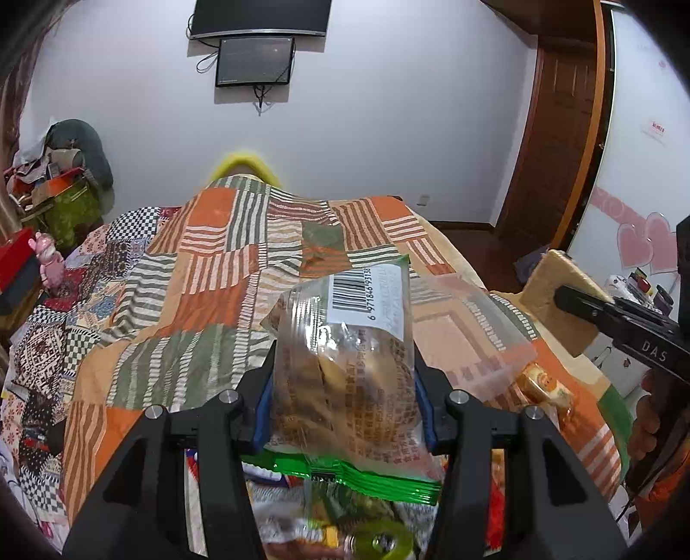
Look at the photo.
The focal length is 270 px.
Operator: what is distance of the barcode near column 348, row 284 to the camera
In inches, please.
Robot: 3.8 inches.
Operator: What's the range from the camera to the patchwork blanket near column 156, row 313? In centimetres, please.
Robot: 40.5 centimetres.
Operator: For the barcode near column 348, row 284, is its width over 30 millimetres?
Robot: No.
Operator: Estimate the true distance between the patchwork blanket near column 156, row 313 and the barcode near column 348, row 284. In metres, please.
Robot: 0.477 metres.
